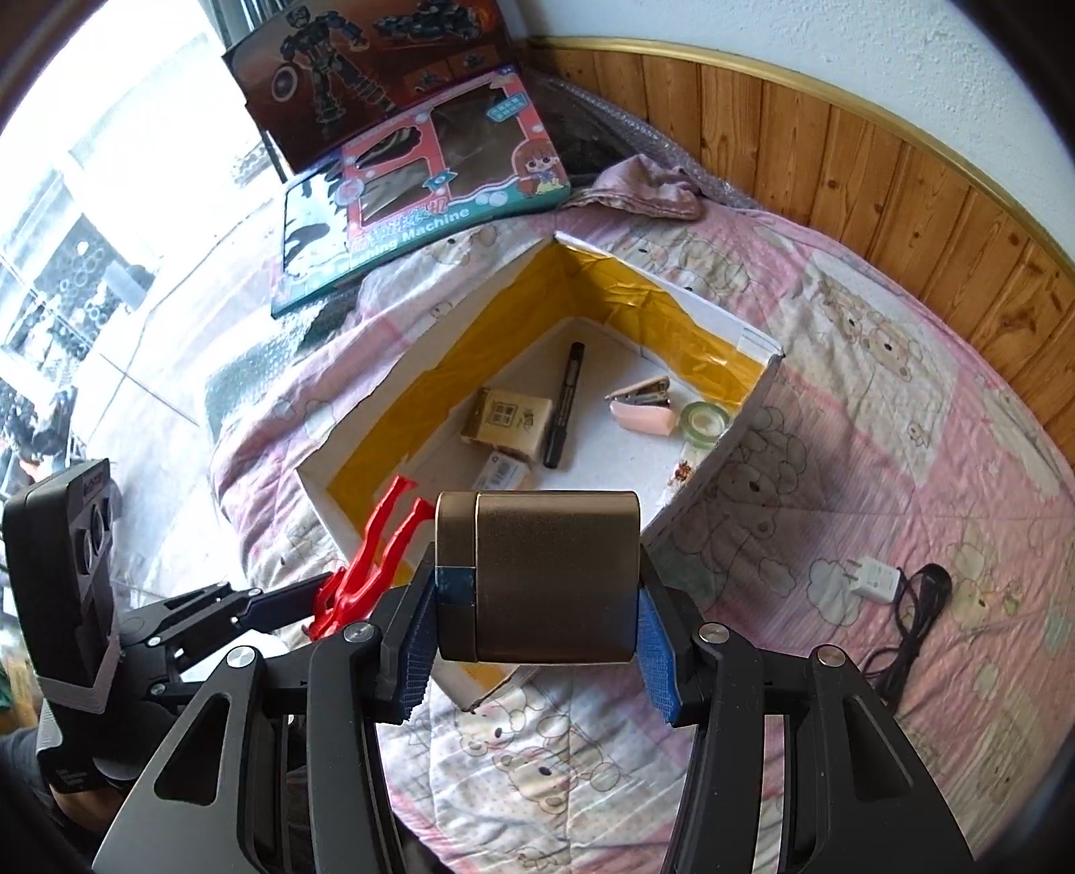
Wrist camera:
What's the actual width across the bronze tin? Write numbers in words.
Fifty-one millimetres
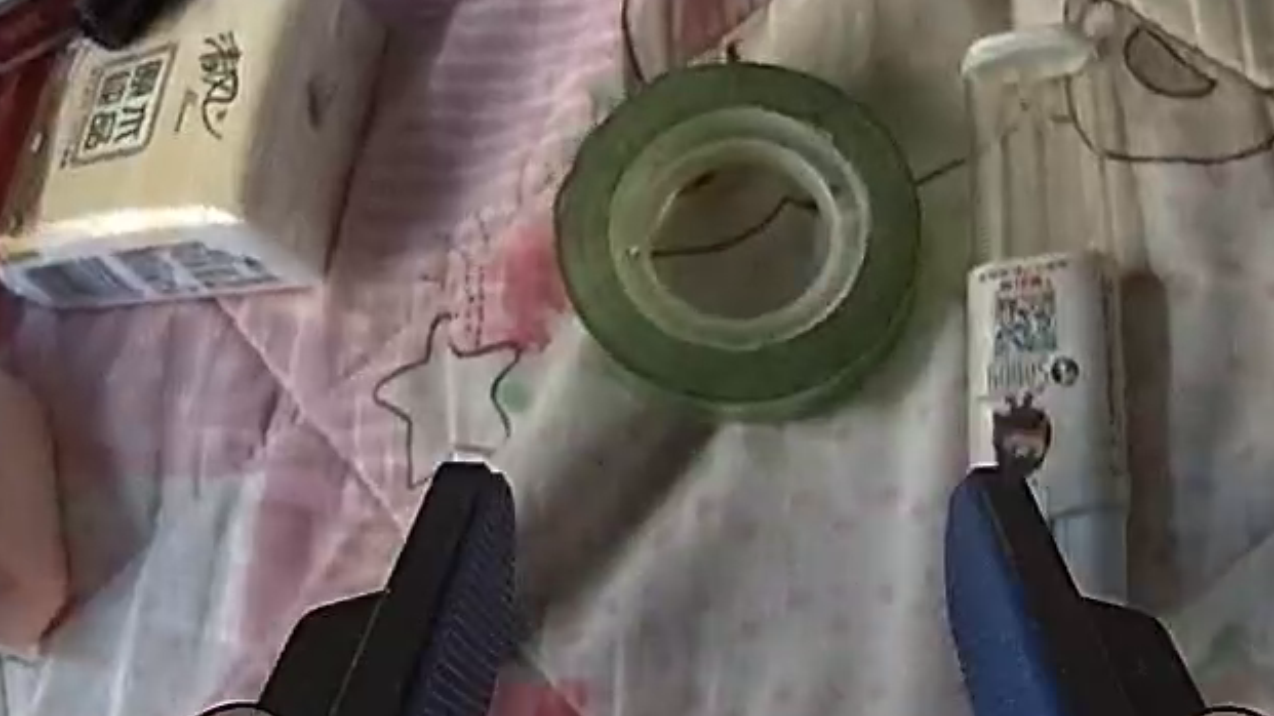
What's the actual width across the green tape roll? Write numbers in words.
Fifty-one millimetres
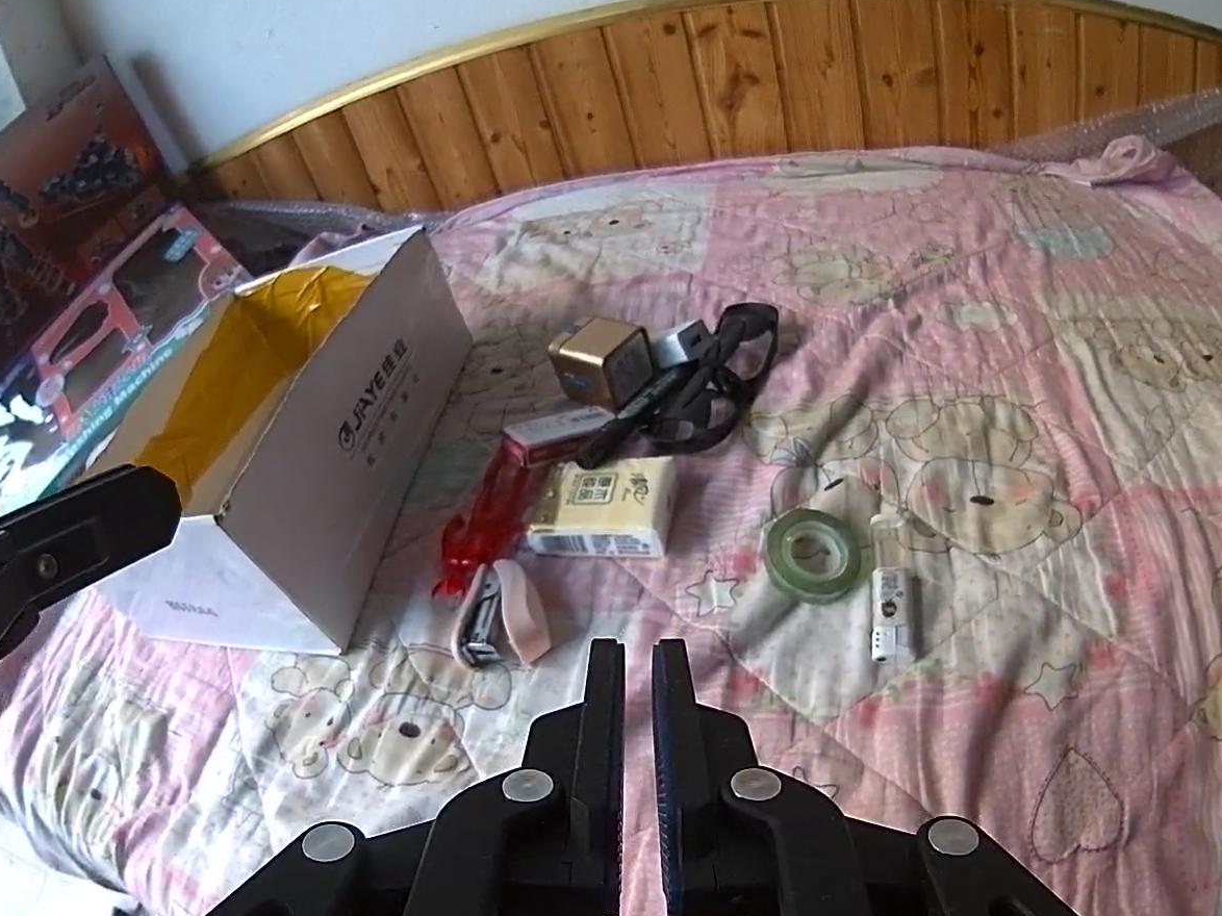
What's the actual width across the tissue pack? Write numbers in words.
Fifty millimetres
